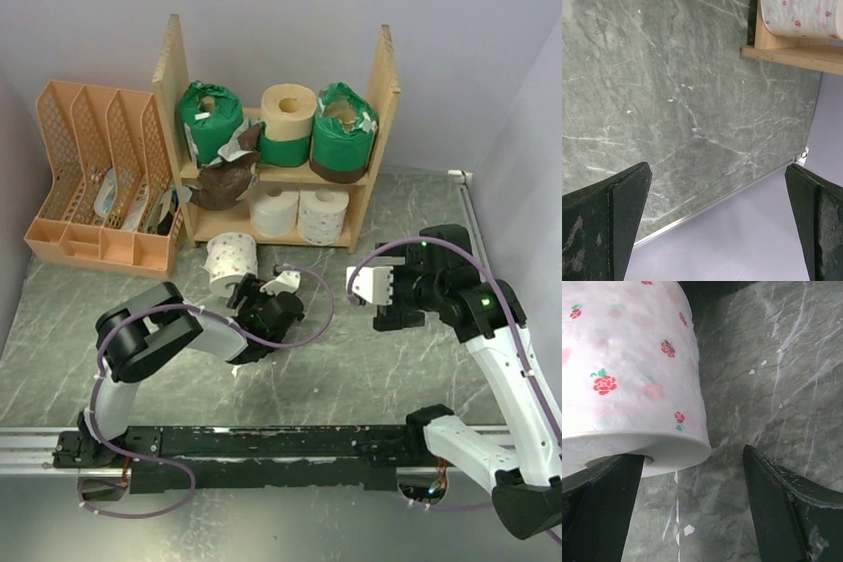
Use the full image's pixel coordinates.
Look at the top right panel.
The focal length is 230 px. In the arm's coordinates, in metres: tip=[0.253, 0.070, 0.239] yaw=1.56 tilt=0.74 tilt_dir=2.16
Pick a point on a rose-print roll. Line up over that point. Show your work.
Rose-print roll: pixel (810, 17)
Where the gripper would land: (621, 86)
Offset right in the image ≈ 0.195 m
Offset up in the image ≈ 0.085 m
Image right, in the arm's axes = (cos(yaw), sin(yaw)) = (cos(1.56), sin(1.56)) = (0.011, 1.000)
Image up, in the arm's axes = (-sin(yaw), cos(yaw)) = (-1.000, 0.011)
Move = offset right * image right + offset up * image up = 0.195 * (0.011, 1.000) + 0.085 * (-1.000, 0.011) = (-0.083, 0.196) m
Goal = tip + move = (0.253, 0.070) + (-0.083, 0.196) = (0.170, 0.266) m
Distance to move = sqrt((-0.083)^2 + 0.196^2) = 0.213 m
Lined up before moving (within 0.02 m)? 0.213 >= 0.02, so no
